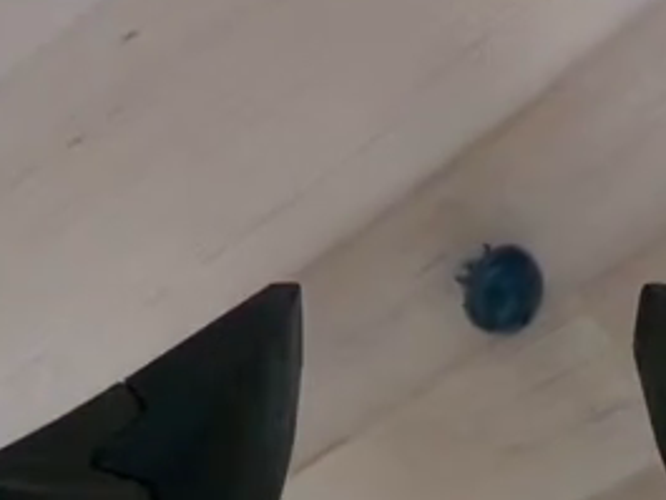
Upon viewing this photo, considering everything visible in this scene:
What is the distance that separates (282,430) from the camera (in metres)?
0.102

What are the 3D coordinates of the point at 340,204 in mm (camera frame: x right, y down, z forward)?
(2, -9, 150)

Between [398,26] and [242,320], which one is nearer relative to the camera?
[242,320]

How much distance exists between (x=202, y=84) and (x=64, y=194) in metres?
0.034

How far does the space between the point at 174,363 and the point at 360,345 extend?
75 mm

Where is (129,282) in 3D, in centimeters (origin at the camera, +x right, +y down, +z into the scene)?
(-3.8, 0.6, 15.8)

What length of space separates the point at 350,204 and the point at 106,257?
4.8 cm

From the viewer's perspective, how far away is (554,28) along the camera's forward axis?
141 millimetres

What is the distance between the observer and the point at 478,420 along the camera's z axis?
0.499 feet

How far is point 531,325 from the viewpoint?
0.486 feet

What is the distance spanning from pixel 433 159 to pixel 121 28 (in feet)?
0.207

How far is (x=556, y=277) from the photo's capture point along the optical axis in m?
0.146

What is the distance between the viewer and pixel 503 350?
15.0 cm

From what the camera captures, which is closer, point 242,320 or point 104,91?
point 242,320

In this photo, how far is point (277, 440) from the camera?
9.8 centimetres

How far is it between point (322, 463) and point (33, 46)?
0.096m

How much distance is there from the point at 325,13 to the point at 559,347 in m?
0.074

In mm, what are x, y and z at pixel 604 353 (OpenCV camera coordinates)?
(49, 19, 147)

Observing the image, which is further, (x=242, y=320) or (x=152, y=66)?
(x=152, y=66)

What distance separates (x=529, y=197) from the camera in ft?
0.477

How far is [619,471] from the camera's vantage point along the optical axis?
0.491ft
